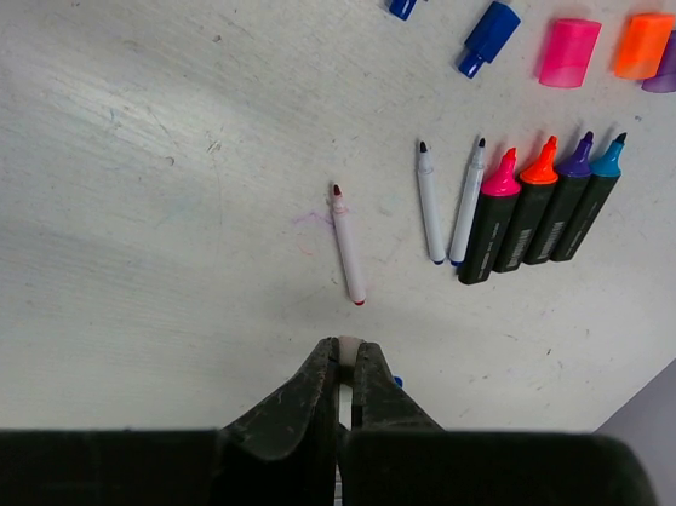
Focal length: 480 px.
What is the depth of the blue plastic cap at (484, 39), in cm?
24.0
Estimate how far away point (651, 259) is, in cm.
43.4
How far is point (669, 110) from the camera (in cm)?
31.8
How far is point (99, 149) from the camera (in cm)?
19.7
